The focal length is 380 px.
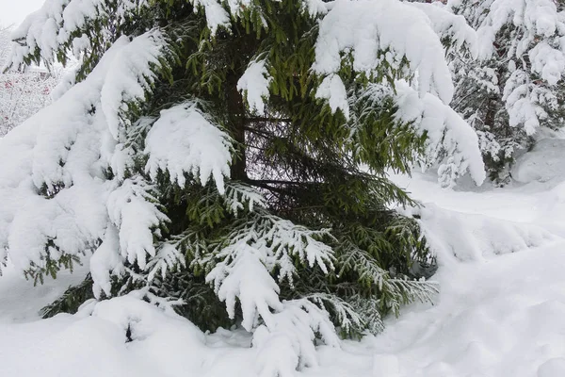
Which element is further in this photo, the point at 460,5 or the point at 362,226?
the point at 460,5

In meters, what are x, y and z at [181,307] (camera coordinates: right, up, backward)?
(-0.76, -0.89, -2.83)

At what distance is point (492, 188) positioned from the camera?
9.96 m

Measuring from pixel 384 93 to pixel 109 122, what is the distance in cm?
184

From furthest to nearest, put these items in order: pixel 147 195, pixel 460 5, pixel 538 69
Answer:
pixel 460 5 > pixel 538 69 > pixel 147 195

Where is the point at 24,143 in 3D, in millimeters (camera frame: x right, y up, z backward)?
(-1789, 311, -2629)

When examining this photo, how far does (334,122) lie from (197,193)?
3.72 ft

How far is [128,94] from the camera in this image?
2377 mm

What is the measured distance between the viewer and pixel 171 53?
102 inches

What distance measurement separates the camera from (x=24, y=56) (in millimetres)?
2814

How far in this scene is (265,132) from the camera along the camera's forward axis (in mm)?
3355

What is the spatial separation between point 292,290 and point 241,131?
1398mm

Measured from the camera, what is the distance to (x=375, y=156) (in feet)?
9.37

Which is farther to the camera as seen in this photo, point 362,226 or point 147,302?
point 362,226

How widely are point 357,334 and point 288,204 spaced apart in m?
1.26

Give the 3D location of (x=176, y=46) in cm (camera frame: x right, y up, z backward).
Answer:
(-73, 98, -262)

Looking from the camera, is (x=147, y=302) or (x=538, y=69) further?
(x=538, y=69)

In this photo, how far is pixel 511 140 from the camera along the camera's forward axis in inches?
388

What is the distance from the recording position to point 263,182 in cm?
344

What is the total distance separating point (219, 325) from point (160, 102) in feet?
5.87

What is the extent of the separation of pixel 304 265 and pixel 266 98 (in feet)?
3.80

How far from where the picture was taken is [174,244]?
2691 millimetres

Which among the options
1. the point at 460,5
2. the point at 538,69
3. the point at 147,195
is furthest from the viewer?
the point at 460,5
